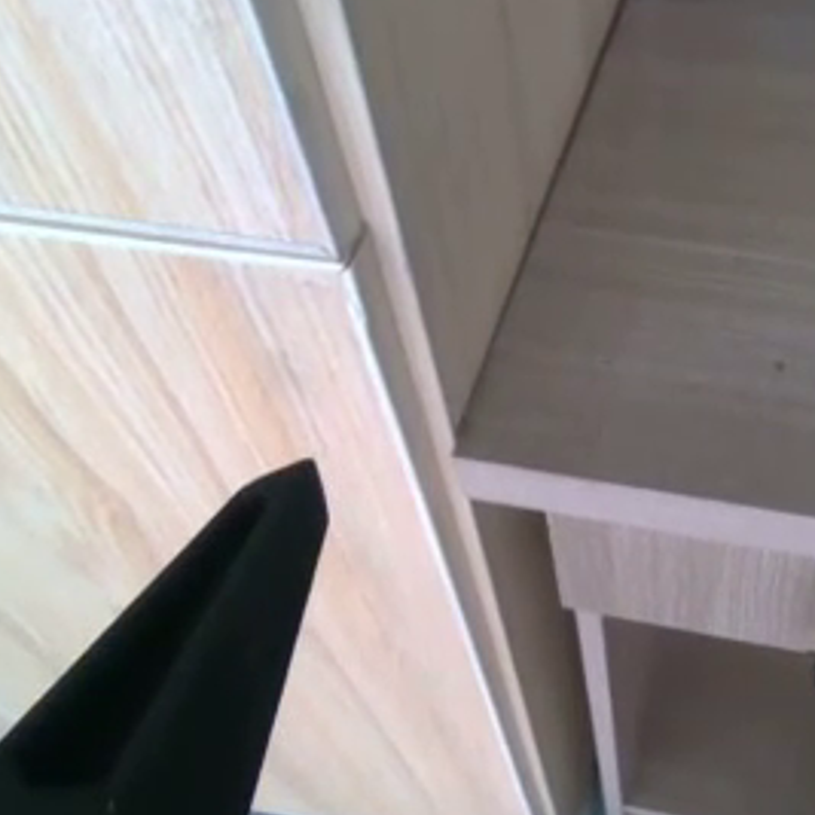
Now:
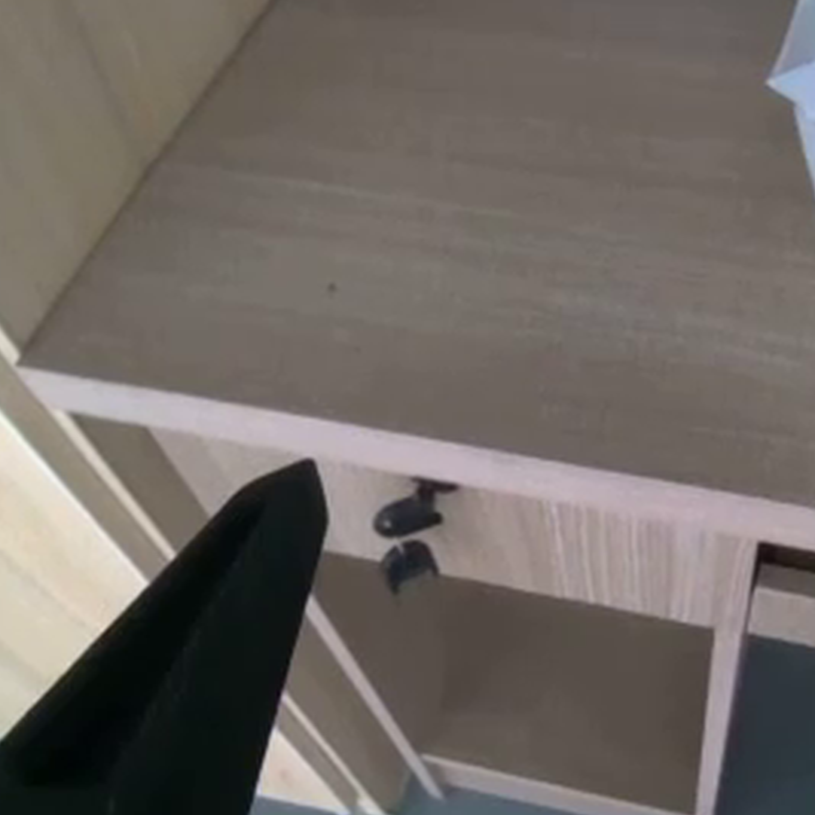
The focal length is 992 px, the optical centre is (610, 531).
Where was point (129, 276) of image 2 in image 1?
[550, 353]
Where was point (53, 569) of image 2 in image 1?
[367, 652]
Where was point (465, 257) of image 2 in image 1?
out of view
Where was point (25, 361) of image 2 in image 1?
[461, 451]
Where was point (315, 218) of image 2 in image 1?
[734, 286]
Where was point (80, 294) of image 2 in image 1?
[501, 374]
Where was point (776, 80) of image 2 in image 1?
out of view
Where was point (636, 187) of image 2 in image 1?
out of view
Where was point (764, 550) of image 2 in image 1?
out of view
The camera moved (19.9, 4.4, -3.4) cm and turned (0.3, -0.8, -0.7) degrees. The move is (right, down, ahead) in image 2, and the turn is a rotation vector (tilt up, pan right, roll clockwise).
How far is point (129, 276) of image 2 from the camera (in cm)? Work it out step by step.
Match in image 1: (550, 353)
Lens distortion: small
With the camera's turn undone = (550, 353) rotated by (-0.3, 0.8, 0.7) degrees = (566, 358)
Parallax in x = 566 - 129 = 437 px
Pixels from centre = 566 - 610 = -44 px
Depth = (focal length · move right - pixels from centre · move ahead) / parallax = (992 · 19.9 - (-44) · (-3.4)) / 437 = (19740.8 - 149.6) / 437 = 19591.2 / 437 = 44.8 cm
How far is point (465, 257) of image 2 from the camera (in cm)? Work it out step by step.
Match in image 1: out of view, so can't triangulate
Depth by eye ≈ 44.6 cm
